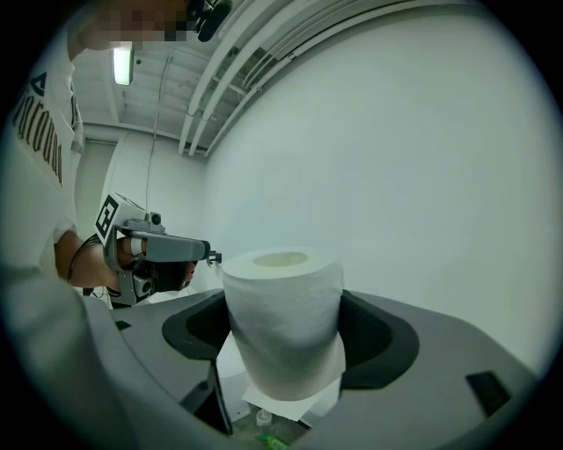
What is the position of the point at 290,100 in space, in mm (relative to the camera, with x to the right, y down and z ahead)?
(48, -738, 622)

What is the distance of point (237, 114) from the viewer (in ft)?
4.122

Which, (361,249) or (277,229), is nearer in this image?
(361,249)

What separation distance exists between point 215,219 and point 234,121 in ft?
3.833

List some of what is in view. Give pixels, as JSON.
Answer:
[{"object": "roll", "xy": [283, 321]}]

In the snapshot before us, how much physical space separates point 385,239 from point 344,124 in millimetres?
426

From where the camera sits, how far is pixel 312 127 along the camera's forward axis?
1.650 feet

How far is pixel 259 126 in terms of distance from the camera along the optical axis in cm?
83.9

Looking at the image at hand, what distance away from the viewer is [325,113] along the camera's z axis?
0.460m

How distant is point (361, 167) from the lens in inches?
14.14

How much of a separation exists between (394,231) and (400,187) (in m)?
0.119

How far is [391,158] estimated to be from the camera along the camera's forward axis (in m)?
0.294

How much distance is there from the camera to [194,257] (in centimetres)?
14.5

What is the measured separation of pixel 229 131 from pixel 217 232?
1.231m

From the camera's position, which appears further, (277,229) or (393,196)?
(277,229)

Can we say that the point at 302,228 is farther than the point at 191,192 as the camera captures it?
No

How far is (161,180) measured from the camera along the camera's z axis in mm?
1502

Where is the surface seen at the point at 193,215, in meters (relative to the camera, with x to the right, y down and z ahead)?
(-1.341, -0.128, 1.791)
